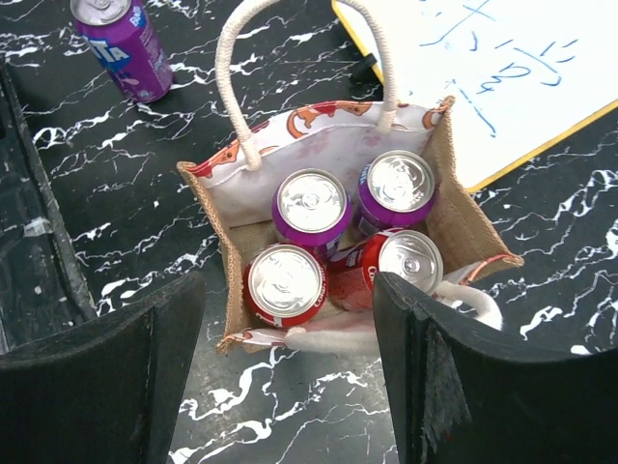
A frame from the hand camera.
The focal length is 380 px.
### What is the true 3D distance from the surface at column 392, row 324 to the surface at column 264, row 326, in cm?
Roughly 20.0 centimetres

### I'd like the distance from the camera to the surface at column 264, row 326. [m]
Roughly 0.309 metres

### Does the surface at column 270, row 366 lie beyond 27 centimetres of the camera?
Yes

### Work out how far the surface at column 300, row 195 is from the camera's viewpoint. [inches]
Roughly 11.8 inches

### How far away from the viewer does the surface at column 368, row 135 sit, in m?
Roughly 0.321 metres

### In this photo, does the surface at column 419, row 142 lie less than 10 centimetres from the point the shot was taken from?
No

